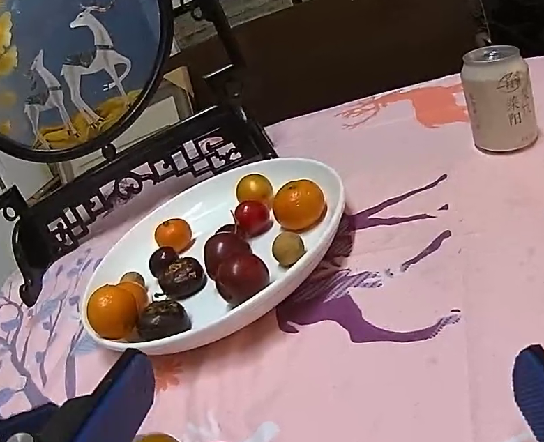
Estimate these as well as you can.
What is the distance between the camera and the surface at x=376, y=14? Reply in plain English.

It's about 101.8 cm away.

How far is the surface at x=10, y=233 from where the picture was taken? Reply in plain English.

Roughly 133.7 cm from the viewpoint.

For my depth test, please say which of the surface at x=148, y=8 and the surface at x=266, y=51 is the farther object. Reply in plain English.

The surface at x=266, y=51 is more distant.

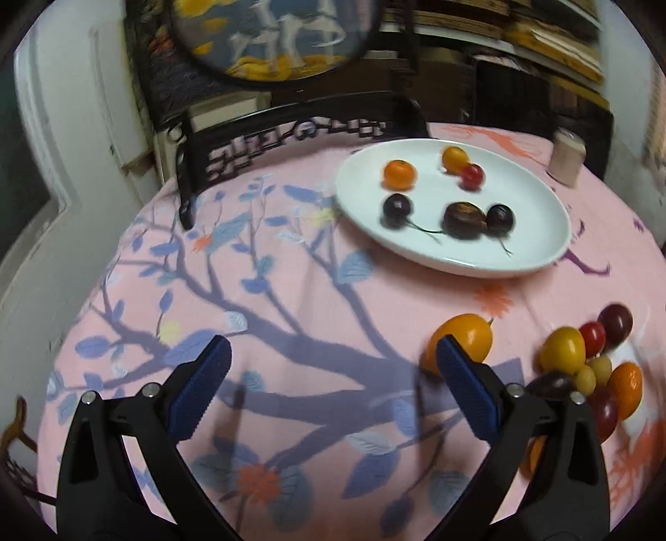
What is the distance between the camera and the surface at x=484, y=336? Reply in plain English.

It's about 11.8 cm away.

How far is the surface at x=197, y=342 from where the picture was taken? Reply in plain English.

Roughly 16.7 cm from the viewpoint.

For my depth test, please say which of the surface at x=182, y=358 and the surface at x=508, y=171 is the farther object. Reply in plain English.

The surface at x=508, y=171 is more distant.

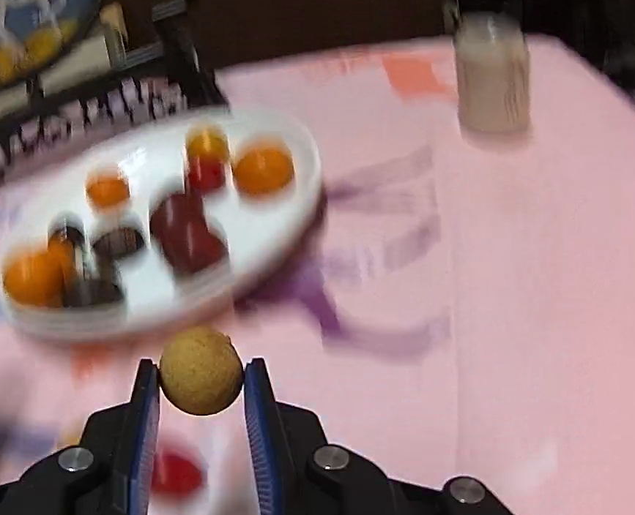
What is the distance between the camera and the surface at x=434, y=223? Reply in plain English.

It's about 28.4 cm away.

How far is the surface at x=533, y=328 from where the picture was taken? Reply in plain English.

Roughly 21.5 cm from the viewpoint.

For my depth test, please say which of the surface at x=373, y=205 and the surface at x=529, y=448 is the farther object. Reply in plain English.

The surface at x=373, y=205 is more distant.

